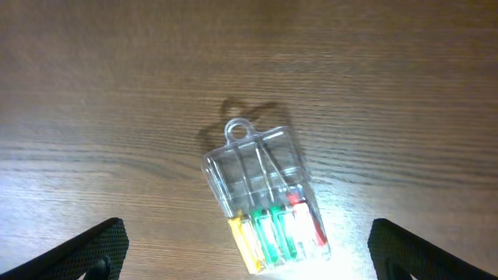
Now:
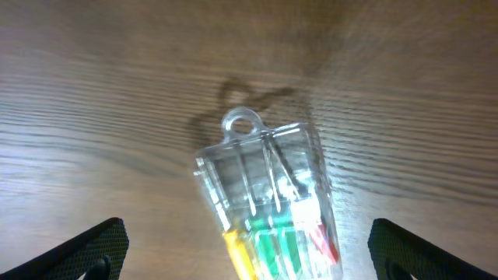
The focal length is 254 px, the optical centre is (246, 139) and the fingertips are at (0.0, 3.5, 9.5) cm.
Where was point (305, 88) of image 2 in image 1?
[284, 101]
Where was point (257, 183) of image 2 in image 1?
[254, 180]
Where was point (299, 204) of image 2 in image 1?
[289, 194]
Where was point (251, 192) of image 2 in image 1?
[250, 186]
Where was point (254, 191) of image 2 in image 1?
[252, 185]
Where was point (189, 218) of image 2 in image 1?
[201, 215]
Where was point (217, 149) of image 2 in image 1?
[220, 152]
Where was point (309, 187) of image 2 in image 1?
[295, 179]
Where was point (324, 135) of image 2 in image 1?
[303, 137]
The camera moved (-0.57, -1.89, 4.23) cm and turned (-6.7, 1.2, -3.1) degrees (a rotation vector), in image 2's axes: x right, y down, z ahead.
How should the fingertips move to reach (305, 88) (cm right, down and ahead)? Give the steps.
In image 1: (284, 101)
Lens distortion: small
Corrected for the turn = (284, 101) rotated by (6.7, -1.2, 3.1) degrees = (282, 72)
Parallax in x = 282 - 305 = -23 px
Pixels from centre = 282 - 246 = 36 px
Depth = (focal length * move right - pixels from centre * move ahead) / parallax = (254 * (-0.57) - 36 * 4.23) / (-23) = (-144.78 - 152.28) / (-23) = -297.06 / (-23) = 12.9 cm
Right of the camera = (x - centre x) * depth / focal length = (305 - 246) * 12.9 / 254 = 3.0 cm
Down from the camera = (y - centre y) * depth / focal length = (88 - 139) * 12.9 / 254 = -2.6 cm
From the fingertips = (right, down, depth) - fingertips = (3.0, -2.6, 12.9) - (0.0, 3.5, 9.5) = (3.0, -6.1, 3.4) cm
Would closing now pinch that exact spot? no
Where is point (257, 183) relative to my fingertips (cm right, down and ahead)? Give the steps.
In image 1: (254, 180)
Lens distortion: small
Corrected for the turn = (254, 180) rotated by (6.7, -1.2, 3.1) degrees = (247, 150)
Parallax in y = 150 - 183 = -33 px
Pixels from centre = 150 - 139 = 11 px
Depth = (focal length * move down - pixels from centre * move ahead) / parallax = (254 * (-1.89) - 11 * 4.23) / (-33) = (-480.06 - 46.53) / (-33) = -526.59 / (-33) = 16.0 cm
Right of the camera = (x - centre x) * depth / focal length = (257 - 246) * 16.0 / 254 = 0.7 cm
Down from the camera = (y - centre y) * depth / focal length = (183 - 139) * 16.0 / 254 = 2.8 cm
From the fingertips = (right, down, depth) - fingertips = (0.7, 2.8, 16.0) - (0.0, 3.5, 9.5) = (0.7, -0.7, 6.5) cm
Would closing now pinch that exact spot? no
